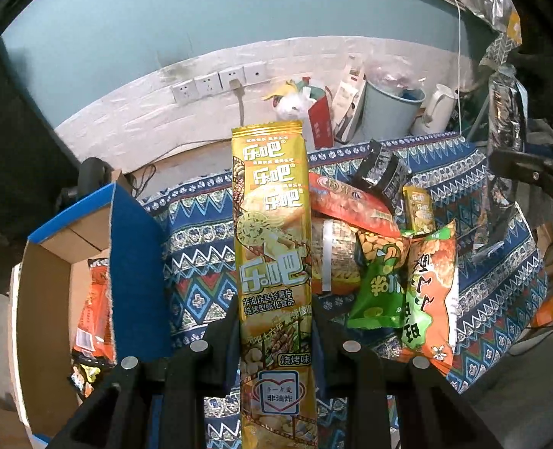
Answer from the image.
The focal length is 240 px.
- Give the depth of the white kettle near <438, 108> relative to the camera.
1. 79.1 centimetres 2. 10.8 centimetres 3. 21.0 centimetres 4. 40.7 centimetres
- 1
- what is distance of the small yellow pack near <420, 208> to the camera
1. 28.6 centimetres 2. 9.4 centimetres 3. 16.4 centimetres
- 1
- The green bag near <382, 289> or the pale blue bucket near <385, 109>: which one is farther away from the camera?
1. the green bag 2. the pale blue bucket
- 2
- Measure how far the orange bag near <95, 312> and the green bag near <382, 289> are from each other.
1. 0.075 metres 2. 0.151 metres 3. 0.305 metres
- 3
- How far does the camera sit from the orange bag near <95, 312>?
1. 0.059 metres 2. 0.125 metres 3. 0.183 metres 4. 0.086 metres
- 3
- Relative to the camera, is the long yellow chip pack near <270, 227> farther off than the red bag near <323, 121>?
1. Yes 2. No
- 2
